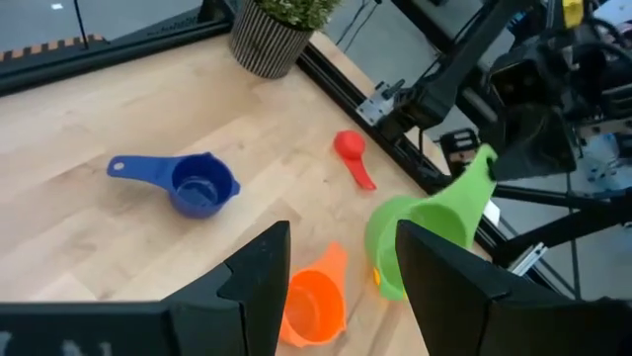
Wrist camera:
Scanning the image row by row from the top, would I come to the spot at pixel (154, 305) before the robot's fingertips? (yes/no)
no
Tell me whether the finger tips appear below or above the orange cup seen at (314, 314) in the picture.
above
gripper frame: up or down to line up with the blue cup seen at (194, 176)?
down
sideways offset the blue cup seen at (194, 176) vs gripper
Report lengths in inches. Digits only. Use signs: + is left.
6.9
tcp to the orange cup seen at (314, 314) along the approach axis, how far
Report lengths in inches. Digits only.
9.1
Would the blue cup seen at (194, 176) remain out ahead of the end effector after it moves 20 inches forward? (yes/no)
no
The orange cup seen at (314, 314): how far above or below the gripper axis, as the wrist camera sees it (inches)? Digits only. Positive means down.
9.7
